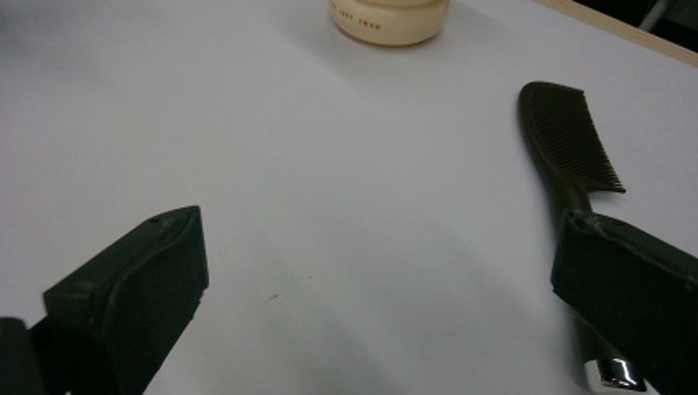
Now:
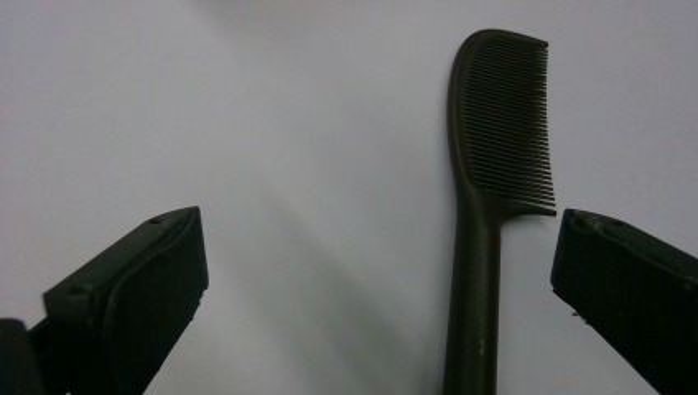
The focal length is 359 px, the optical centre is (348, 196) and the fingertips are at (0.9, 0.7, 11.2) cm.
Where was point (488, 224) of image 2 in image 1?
[577, 190]
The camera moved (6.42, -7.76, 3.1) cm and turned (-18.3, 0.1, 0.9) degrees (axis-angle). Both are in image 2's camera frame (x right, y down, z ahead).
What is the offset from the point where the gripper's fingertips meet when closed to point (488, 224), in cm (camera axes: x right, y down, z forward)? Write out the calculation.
Match in image 1: (577, 190)
Lens distortion: small
With the camera's turn undone = (577, 190) rotated by (18.3, -0.1, -0.9) degrees = (589, 67)
Shift in y = 67 - 224 = -157 px
Pixels from centre = 67 - 196 = -129 px
Depth = (focal length × move down - pixels from centre × move ahead) / shift = (359 × (-7.76) - (-129) × 3.1) / (-157) = (-2785.84 - (-399.9)) / (-157) = -2385.94 / (-157) = 15.2 cm
Right of the camera = (x - centre x) × depth / focal length = (488 - 348) × 15.2 / 359 = 5.9 cm
Down from the camera = (y - centre y) × depth / focal length = (224 - 196) × 15.2 / 359 = 1.2 cm
From the fingertips = (right, down, depth) - fingertips = (5.9, 1.2, 15.2) - (0.9, 0.7, 11.2) = (5.0, 0.5, 4.0) cm
Between the fingers? no
